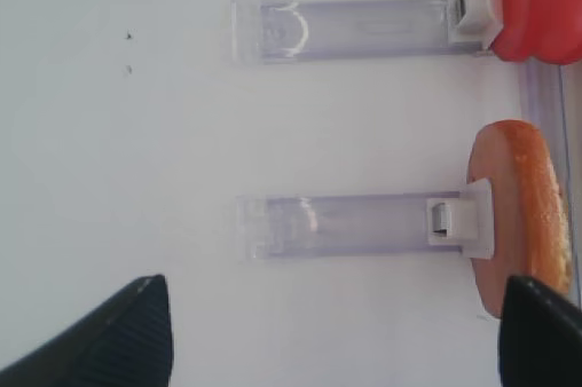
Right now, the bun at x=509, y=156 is 0.140 metres from the gripper tips.
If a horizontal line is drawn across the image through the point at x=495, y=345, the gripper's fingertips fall above it.
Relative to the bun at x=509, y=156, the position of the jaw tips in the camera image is lower.
